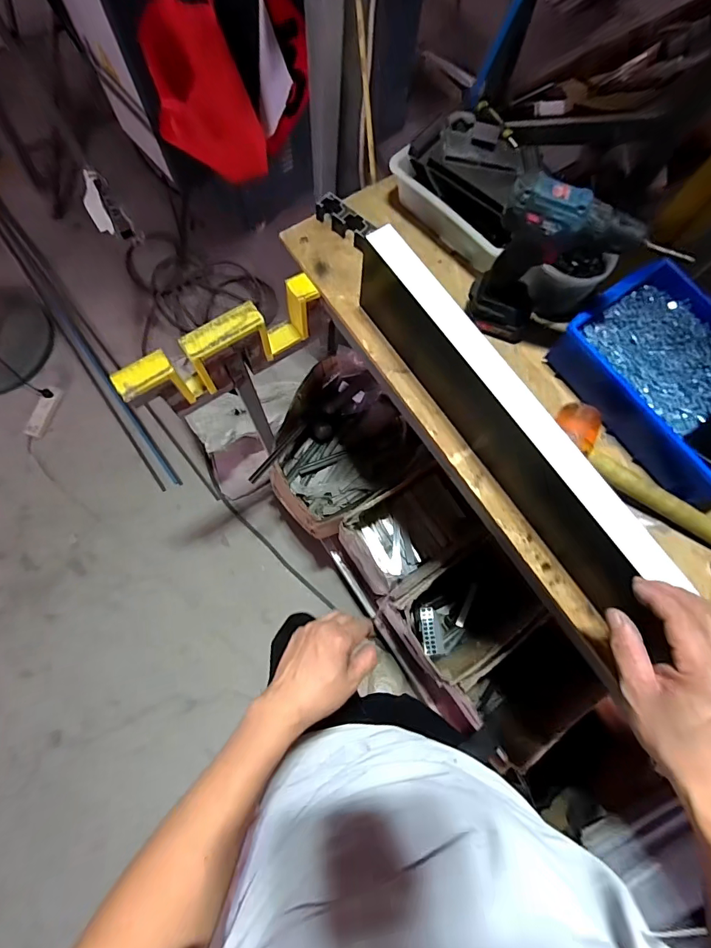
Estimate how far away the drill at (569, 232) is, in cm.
56.5
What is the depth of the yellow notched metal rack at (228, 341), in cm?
70.6
